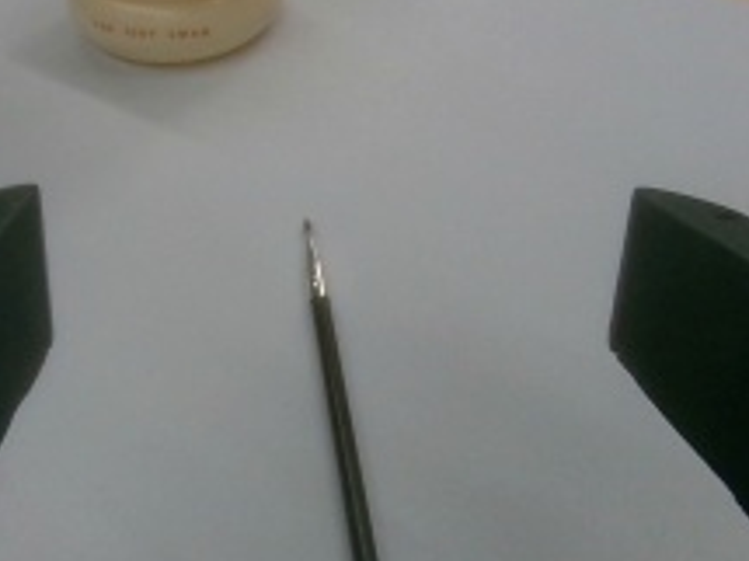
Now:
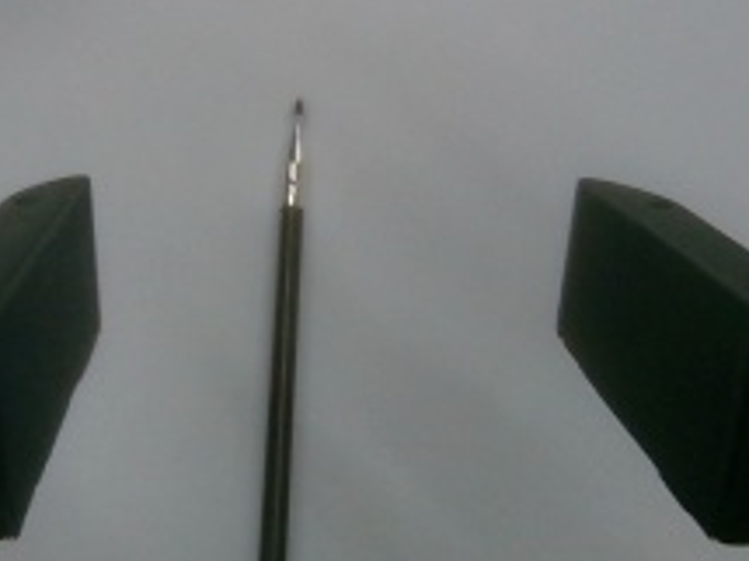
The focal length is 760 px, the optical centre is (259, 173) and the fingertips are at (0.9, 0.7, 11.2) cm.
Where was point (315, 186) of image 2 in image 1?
[334, 281]
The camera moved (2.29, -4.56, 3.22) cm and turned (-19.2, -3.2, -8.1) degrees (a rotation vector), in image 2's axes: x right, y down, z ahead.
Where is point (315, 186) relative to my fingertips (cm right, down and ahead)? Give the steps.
In image 1: (334, 281)
Lens distortion: small
Without the rotation = (334, 281) rotated by (19.2, 3.2, 8.1) degrees = (380, 37)
Parallax in y = 37 - 186 = -149 px
Pixels from centre = 37 - 173 = -136 px
Depth = (focal length * move down - pixels from centre * move ahead) / parallax = (760 * (-4.56) - (-136) * 3.22) / (-149) = (-3465.6 - (-437.92)) / (-149) = -3027.68 / (-149) = 20.3 cm
Right of the camera = (x - centre x) * depth / focal length = (315 - 259) * 20.3 / 760 = 1.5 cm
Down from the camera = (y - centre y) * depth / focal length = (186 - 173) * 20.3 / 760 = 0.3 cm
Offset = (right, down, depth) - fingertips = (1.5, 0.3, 20.3) - (0.9, 0.7, 11.2) = (0.6, -0.4, 9.1) cm
Between the fingers? no
